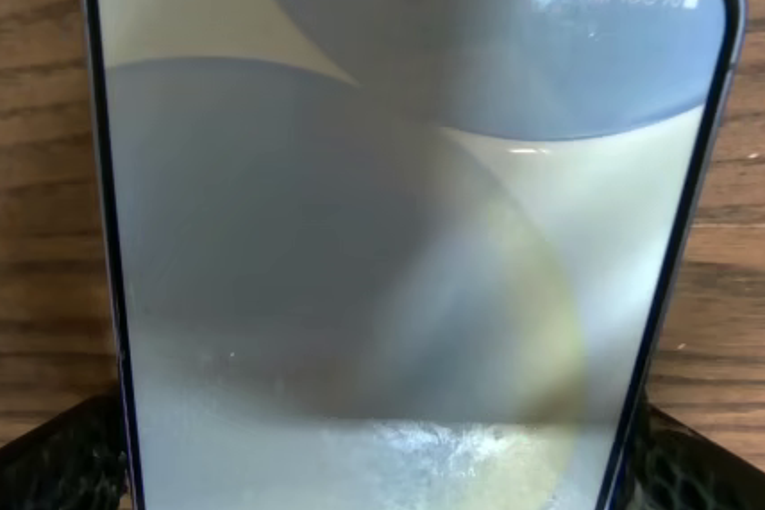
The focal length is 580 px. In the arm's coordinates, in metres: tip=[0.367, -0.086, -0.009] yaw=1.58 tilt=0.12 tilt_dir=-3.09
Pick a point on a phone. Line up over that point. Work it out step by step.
Phone: at (411, 97)
Where the gripper would land: (369, 426)
Error right in the picture ~ 0.004 m
Error up in the picture ~ 0.054 m
Picture right, in the arm's axes = (cos(yaw), sin(yaw)) = (cos(1.58), sin(1.58)) = (-0.009, 1.000)
Picture up, in the arm's axes = (-sin(yaw), cos(yaw)) = (-1.000, -0.009)
Move = error right * picture right + error up * picture up = 0.004 * (-0.009, 1.000) + 0.054 * (-1.000, -0.009) = (-0.054, 0.004) m
New position = tip + move = (0.367, -0.086) + (-0.054, 0.004) = (0.313, -0.082) m
Distance to move = sqrt((-0.054)**2 + 0.004**2) = 0.054 m
Lined up before moving (within 0.02 m)? 0.054 >= 0.02, so no
